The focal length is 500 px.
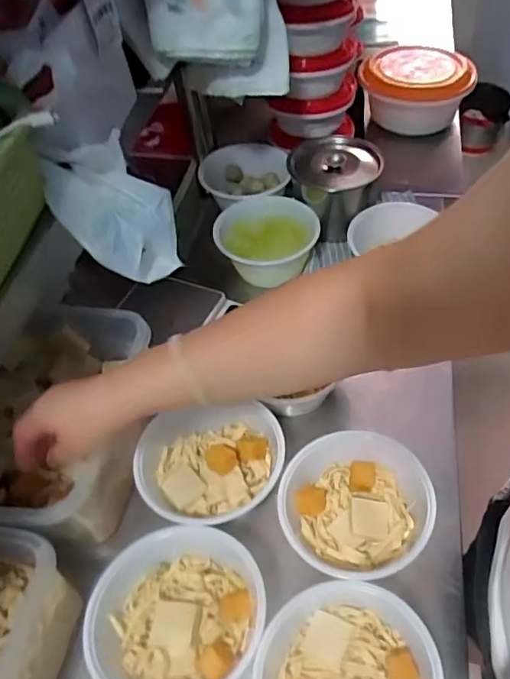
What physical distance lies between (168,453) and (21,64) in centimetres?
39.6

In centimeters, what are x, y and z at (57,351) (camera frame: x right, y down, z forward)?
(-23.8, 2.2, 66.6)

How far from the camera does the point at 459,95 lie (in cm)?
101.8

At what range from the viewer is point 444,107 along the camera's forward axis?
1044 mm

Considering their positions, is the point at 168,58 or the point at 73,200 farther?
the point at 168,58

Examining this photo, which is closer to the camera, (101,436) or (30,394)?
(101,436)

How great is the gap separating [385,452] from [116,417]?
0.292 metres

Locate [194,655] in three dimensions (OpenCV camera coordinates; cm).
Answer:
(-5.7, 30.4, 45.3)

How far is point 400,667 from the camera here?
1.360ft

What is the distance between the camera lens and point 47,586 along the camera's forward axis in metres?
0.480

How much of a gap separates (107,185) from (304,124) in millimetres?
523

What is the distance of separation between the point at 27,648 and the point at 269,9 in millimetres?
783

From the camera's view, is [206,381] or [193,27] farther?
[193,27]

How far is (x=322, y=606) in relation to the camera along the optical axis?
1.508 feet

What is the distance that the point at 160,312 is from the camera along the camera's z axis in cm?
77.4

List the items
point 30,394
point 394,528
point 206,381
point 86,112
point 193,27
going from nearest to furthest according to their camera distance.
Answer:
1. point 206,381
2. point 394,528
3. point 86,112
4. point 30,394
5. point 193,27

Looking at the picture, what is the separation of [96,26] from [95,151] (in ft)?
0.424

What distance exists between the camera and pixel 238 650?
46.0 centimetres

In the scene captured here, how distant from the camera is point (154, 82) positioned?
0.758 m

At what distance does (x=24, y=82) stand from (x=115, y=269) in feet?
0.544

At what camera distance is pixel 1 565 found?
49.6 centimetres

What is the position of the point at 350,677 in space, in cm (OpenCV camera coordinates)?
(8.8, 31.8, 42.0)

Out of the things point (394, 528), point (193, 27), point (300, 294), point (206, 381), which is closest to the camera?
point (300, 294)
